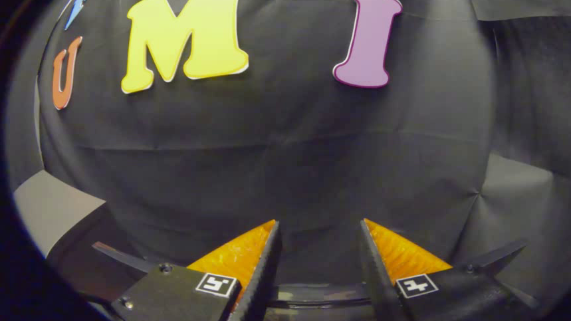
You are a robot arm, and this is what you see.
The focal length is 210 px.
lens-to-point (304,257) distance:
65.1 cm
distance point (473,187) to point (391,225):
27.5 cm
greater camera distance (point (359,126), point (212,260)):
point (359,126)
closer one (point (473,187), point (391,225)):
point (473,187)
